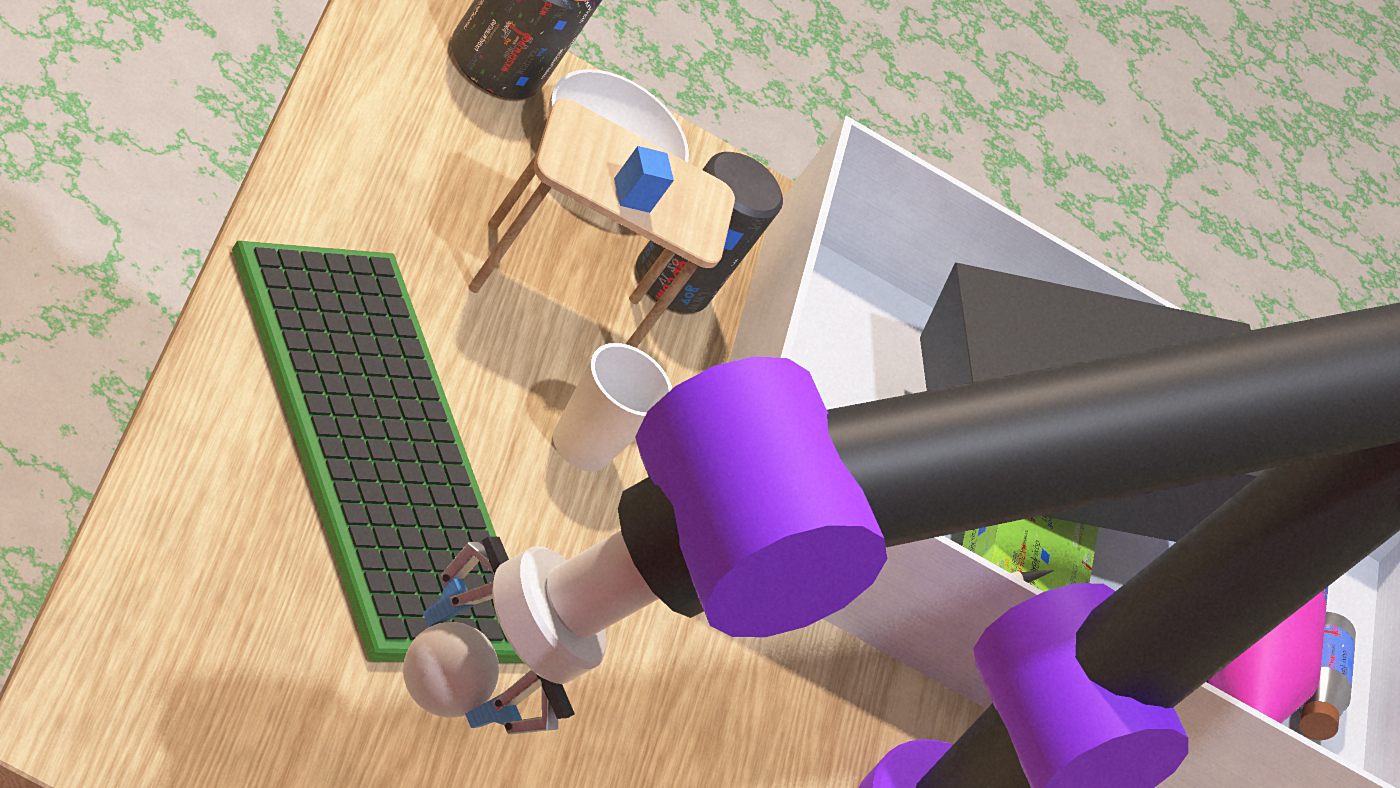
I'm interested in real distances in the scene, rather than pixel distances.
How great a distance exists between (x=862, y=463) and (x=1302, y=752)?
769 mm

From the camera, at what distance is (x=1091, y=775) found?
8.440 ft

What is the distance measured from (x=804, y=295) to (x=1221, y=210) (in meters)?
2.137

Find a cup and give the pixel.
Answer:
(608, 406)

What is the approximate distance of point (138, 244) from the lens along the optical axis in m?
3.881

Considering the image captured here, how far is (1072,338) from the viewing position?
2.945 metres

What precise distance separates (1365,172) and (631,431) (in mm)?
2574

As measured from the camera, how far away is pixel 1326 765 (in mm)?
2824

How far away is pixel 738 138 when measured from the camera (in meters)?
4.493

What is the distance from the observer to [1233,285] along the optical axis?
15.783 feet

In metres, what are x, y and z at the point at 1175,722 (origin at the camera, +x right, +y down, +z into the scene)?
(0.318, 0.220, 2.571)

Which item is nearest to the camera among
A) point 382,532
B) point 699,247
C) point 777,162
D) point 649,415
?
point 649,415

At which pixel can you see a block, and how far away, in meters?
(643, 179), 2.774 meters

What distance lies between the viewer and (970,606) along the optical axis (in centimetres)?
278.9

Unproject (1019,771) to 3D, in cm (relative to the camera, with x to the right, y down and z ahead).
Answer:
(21.7, 25.6, 261.2)

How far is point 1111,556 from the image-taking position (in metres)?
3.035

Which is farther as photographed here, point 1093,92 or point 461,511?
point 1093,92

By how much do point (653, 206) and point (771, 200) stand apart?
0.139 metres
